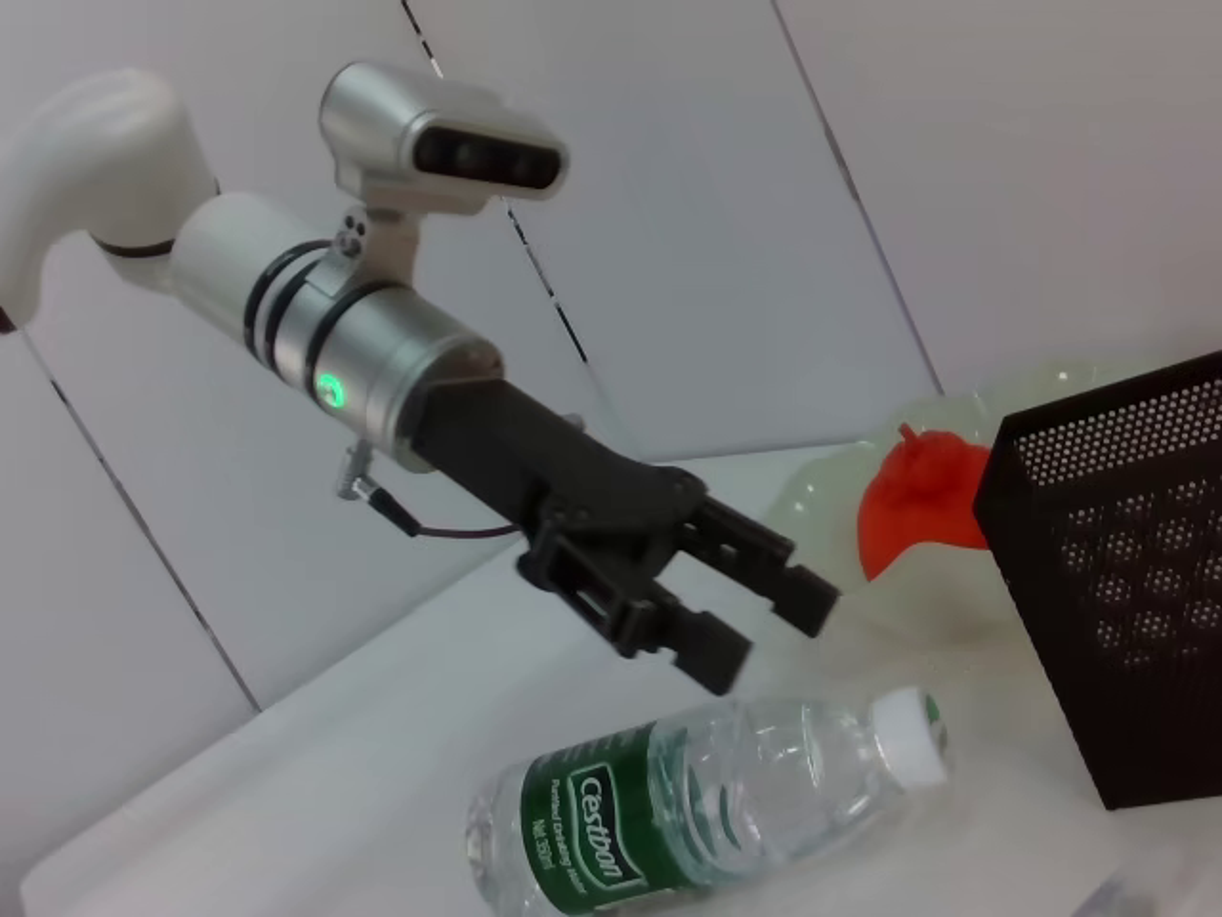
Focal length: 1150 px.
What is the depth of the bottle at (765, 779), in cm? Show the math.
Actual size ≈ 18.4 cm
Opposite edges: (471, 868), (943, 727)
Size in the image = √((943 - 471)² + (868 - 727)²) = 493 px
Distance from the camera = focal length · actual size / size in the image = 1150 · 18.4 / 493 = 42.9 cm
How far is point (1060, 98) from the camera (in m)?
0.584
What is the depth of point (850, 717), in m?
0.406
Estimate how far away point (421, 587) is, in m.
0.999
